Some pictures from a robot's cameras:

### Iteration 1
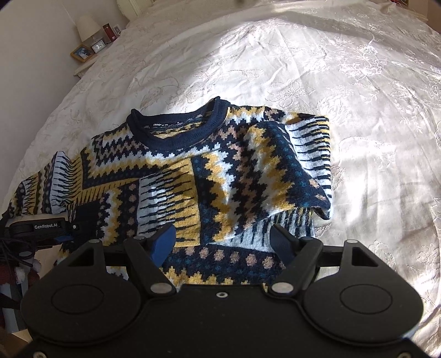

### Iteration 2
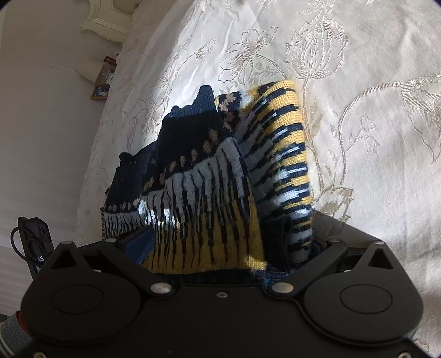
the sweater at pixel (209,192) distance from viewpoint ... 6.4 inches.
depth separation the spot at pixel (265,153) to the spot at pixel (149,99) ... 8.1 inches.
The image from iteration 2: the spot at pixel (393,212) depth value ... 2.8 inches.
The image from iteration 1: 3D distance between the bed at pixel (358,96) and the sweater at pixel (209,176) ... 10.1 inches.
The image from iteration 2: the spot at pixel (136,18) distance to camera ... 34.2 inches.
